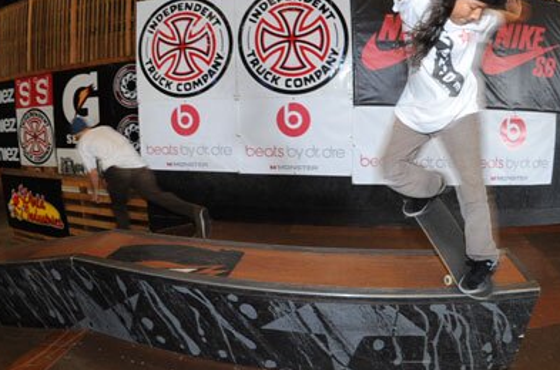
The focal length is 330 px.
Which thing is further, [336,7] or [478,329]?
[336,7]

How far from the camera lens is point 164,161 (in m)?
4.28

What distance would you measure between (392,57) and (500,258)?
2.45 meters

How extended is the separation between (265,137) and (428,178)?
7.65 ft

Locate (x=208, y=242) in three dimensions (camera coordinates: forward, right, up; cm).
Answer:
(268, -58, -45)

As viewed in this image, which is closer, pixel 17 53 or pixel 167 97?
pixel 167 97

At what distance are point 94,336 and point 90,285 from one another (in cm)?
34

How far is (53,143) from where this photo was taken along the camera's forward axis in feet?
19.8

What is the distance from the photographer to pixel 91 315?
226 centimetres

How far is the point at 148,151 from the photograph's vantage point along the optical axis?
14.2ft

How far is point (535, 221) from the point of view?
4400mm

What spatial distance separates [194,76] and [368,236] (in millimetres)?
2853

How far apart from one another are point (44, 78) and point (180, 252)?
556cm

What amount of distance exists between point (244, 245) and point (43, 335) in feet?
5.57

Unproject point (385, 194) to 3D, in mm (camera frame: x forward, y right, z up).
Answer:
(4136, 1225, -85)

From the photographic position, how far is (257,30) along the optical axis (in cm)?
389

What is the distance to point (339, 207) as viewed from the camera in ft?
13.6

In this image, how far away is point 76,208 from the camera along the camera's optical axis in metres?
4.89

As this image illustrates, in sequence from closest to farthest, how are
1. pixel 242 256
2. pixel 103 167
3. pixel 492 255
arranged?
pixel 492 255, pixel 242 256, pixel 103 167

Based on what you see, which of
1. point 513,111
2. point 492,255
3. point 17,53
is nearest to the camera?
point 492,255

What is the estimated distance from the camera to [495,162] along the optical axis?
163 inches

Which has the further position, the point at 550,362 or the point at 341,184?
the point at 341,184

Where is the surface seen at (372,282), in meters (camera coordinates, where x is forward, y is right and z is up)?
(2.04, 0.52, -0.55)
